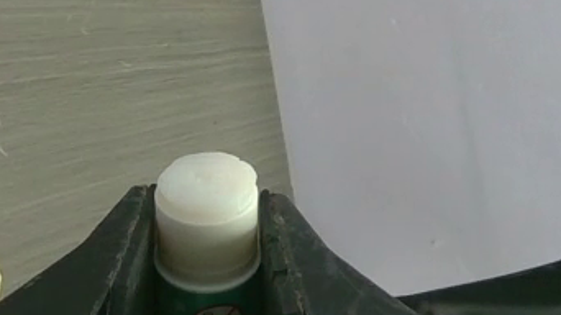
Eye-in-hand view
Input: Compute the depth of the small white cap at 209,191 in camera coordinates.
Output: Around 11.7 cm
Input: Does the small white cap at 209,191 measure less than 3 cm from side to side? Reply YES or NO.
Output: YES
